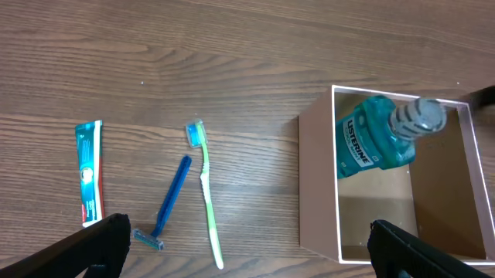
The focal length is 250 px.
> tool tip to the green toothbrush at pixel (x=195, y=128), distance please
25.4 cm away.
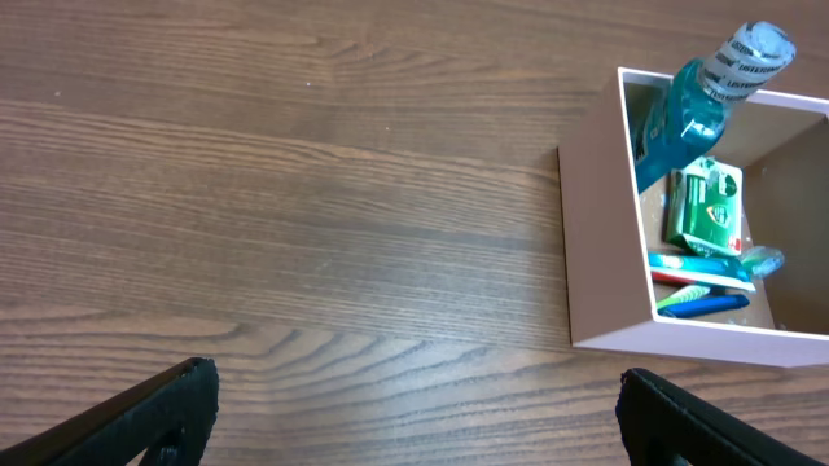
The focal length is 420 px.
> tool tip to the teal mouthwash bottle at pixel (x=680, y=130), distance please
24.7 cm away.
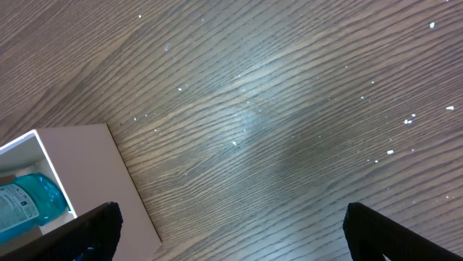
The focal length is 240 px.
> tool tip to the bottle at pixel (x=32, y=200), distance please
34.5 cm away.
